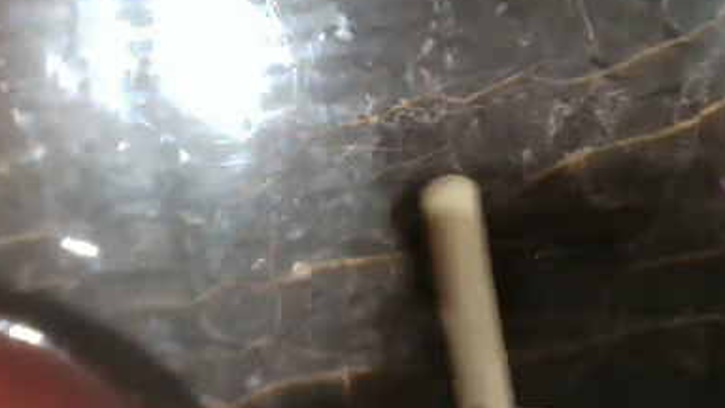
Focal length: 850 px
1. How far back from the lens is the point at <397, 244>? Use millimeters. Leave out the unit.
245
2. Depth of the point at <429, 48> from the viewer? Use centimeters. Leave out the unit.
23.9
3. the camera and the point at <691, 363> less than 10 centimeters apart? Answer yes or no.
no
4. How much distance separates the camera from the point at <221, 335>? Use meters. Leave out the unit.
0.245
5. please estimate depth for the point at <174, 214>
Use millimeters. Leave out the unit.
240
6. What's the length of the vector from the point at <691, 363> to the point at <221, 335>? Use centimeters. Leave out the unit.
13.9
